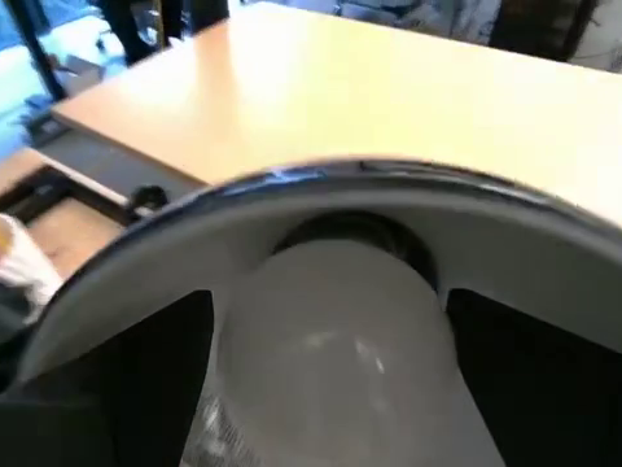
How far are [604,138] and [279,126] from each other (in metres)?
0.59

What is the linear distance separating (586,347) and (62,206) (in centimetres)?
70.9

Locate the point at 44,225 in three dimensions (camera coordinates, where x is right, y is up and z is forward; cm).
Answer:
(-39.7, 1.3, 60.5)

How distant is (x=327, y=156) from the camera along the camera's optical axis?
0.74 m

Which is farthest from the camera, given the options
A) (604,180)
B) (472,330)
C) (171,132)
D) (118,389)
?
(171,132)

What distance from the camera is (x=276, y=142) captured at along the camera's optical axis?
76.9cm

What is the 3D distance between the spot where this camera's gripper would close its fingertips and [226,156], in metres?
0.67

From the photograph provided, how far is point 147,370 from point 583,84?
3.550 ft

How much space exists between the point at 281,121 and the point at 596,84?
2.195ft

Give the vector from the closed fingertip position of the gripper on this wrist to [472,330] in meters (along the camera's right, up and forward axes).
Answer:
(0.030, -0.002, -0.015)

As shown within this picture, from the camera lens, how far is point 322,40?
110.0cm

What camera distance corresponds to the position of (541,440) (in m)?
0.07

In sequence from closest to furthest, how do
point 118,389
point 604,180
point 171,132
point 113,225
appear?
point 118,389 < point 113,225 < point 604,180 < point 171,132

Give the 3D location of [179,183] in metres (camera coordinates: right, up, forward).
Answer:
(-0.230, 0.087, 0.724)

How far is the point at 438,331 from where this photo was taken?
9.3 centimetres

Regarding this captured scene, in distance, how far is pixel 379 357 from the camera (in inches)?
3.44

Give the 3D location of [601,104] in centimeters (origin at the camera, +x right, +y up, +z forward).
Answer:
(57.0, 25.3, 84.4)

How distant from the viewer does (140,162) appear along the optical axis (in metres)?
0.78

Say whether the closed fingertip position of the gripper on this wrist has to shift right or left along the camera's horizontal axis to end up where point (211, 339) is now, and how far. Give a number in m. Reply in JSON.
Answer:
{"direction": "left", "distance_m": 0.031}

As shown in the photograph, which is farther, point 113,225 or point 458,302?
point 113,225

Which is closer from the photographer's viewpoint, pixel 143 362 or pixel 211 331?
pixel 143 362

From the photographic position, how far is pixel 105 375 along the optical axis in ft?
0.20

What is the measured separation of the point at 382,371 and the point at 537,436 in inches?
1.14

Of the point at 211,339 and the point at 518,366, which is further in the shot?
the point at 211,339

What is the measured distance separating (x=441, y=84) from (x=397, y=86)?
94mm

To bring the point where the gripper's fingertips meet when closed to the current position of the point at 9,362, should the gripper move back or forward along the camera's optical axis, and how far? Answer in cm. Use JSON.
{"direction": "forward", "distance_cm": 6.0}

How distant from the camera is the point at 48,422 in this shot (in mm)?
45
